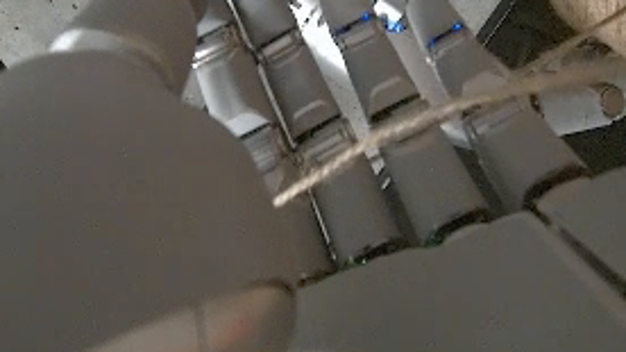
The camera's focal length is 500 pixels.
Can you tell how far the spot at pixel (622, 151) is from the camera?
Approx. 57.4 cm
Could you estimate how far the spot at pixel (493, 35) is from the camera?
Approx. 81.9 cm
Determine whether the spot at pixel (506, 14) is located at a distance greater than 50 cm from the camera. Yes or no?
Yes
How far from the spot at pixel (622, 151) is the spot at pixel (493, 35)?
Approx. 31.4 cm
